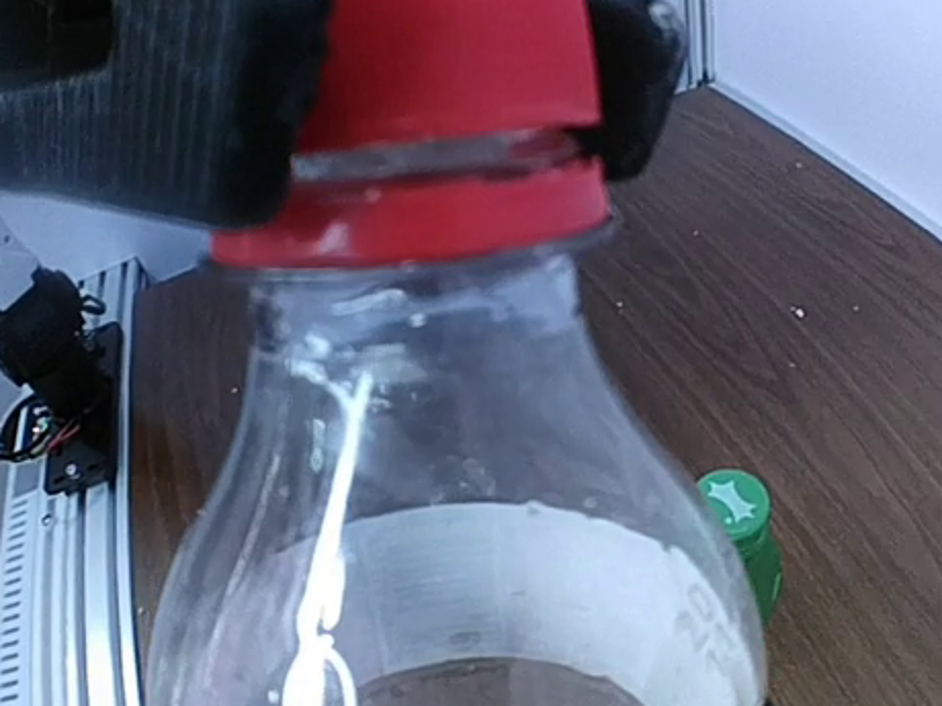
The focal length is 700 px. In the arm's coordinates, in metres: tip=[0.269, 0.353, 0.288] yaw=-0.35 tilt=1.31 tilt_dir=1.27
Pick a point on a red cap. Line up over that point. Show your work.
Red cap: pixel (445, 29)
Spot straight below the gripper: (475, 662)
Error right in the picture ≈ 0.013 m, after correcting for the viewing angle (in raw pixels, the point is left of the landing spot)
Error up in the picture ≈ 0.014 m
Picture right, in the arm's axes = (cos(yaw), sin(yaw)) = (cos(-0.35), sin(-0.35)) = (0.939, -0.343)
Picture up, in the arm's axes = (-sin(yaw), cos(yaw)) = (0.343, 0.939)
Move = error right × picture right + error up × picture up = 0.013 × (0.939, -0.343) + 0.014 × (0.343, 0.939) = (0.017, 0.009) m
New position = tip + move = (0.269, 0.353) + (0.017, 0.009) = (0.286, 0.362) m
Distance to move = √(0.017² + 0.009²) = 0.019 m
Lined up already (within 0.02 m)? 0.019 < 0.02, so yes
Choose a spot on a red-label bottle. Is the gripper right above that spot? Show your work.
Red-label bottle: pixel (455, 602)
Spot straight below the gripper: (475, 662)
Error right in the picture ≈ 0.006 m, after correcting for the viewing angle (in raw pixels, the point is left of the landing spot)
Error up in the picture ≈ -0.012 m, after correcting for the viewing angle (in raw pixels, the point is above the landing spot)
Picture right, in the arm's axes = (cos(yaw), sin(yaw)) = (cos(-0.35), sin(-0.35)) = (0.939, -0.343)
Picture up, in the arm's axes = (-sin(yaw), cos(yaw)) = (0.343, 0.939)
Move = error right × picture right + error up × picture up = 0.006 × (0.939, -0.343) + (-0.012) × (0.343, 0.939) = (0.002, -0.013) m
New position = tip + move = (0.269, 0.353) + (0.002, -0.013) = (0.271, 0.340) m
Distance to move = √(0.002² + (-0.013)²) = 0.013 m
Lined up (within 0.02 m)? 0.013 < 0.02, so yes
